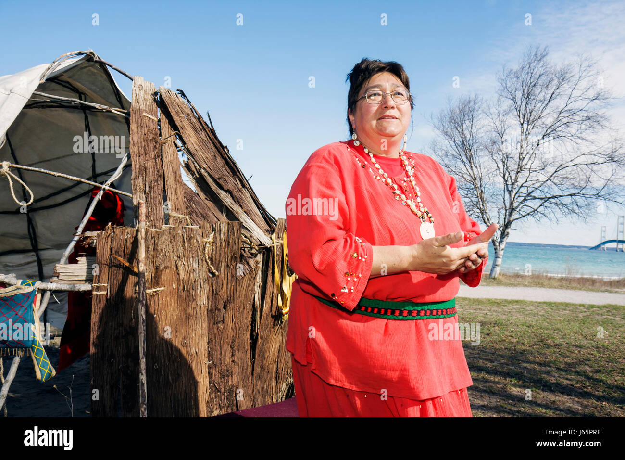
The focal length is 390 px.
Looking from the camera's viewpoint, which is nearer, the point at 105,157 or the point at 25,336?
the point at 25,336

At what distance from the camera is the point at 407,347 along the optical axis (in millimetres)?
1584

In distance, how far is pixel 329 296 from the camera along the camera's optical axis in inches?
60.2

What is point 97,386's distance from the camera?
319 centimetres

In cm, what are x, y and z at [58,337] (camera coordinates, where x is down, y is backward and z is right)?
(212, -762, -500)

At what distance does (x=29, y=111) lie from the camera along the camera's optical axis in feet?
16.5

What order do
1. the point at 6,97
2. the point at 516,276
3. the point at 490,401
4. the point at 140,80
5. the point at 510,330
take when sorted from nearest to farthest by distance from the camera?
the point at 6,97 < the point at 140,80 < the point at 490,401 < the point at 510,330 < the point at 516,276

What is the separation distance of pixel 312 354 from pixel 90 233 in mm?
2664

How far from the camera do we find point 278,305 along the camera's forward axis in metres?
4.01

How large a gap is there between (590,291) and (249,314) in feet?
52.0

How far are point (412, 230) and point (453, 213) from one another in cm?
47

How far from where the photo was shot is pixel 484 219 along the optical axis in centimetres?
2077

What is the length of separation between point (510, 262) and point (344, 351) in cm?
7803

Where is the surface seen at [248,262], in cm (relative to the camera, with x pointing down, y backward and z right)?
(33, -386, -64)

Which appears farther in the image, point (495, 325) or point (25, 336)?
point (495, 325)

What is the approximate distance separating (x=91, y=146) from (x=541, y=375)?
7412 millimetres

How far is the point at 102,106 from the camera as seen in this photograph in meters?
4.18

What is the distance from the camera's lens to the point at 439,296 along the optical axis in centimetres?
169

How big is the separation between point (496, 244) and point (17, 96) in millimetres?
19927

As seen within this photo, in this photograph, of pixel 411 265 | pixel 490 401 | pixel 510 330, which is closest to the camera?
pixel 411 265

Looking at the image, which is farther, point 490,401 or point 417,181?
point 490,401

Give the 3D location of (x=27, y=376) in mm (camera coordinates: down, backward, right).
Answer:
(2144, -5664, -4180)

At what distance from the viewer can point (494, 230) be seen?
1.56 m
